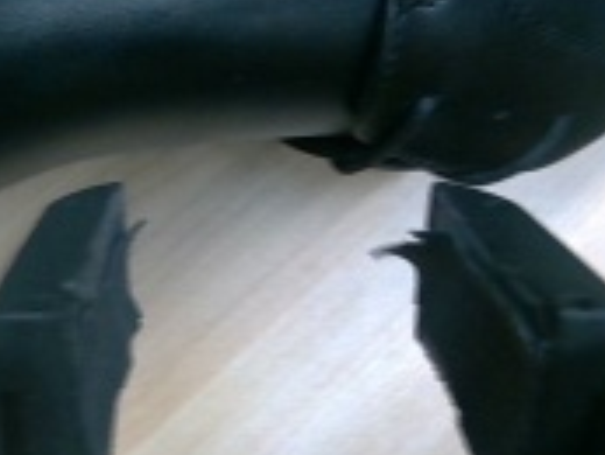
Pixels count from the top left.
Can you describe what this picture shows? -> Two dark gripper fingers with ragged inner edges point toward a shiny black object above a pale surface.
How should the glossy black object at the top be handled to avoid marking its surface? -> Grip it gently, without scraping
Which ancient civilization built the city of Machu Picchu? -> The Inca
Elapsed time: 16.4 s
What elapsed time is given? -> 16.4 s
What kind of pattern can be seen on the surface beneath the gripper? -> It has a light wood-grain pattern with soft diagonal streaks.
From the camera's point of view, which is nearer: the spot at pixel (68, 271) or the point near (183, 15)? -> The spot at pixel (68, 271).
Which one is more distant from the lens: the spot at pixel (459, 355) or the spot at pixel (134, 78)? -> The spot at pixel (134, 78).
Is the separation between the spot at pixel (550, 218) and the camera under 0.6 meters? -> Yes.
